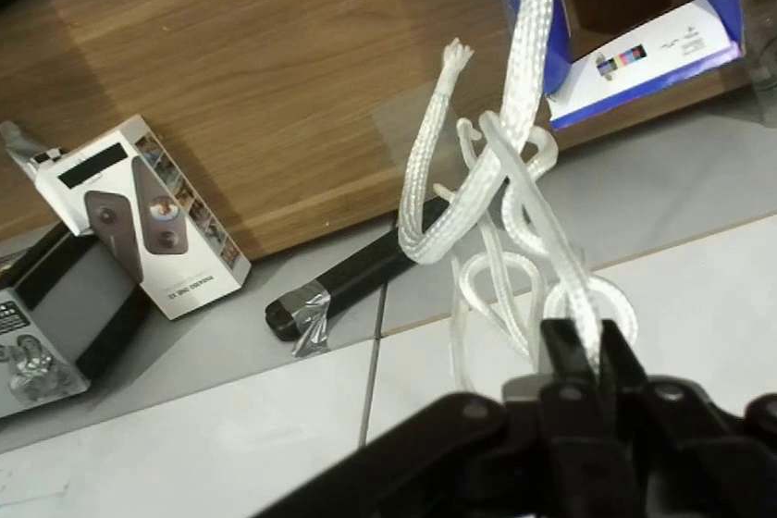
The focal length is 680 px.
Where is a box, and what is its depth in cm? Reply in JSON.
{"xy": [116, 188], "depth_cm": 78.9}
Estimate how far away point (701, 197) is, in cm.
69.3
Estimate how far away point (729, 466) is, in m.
0.098
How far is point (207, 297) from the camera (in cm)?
87.0
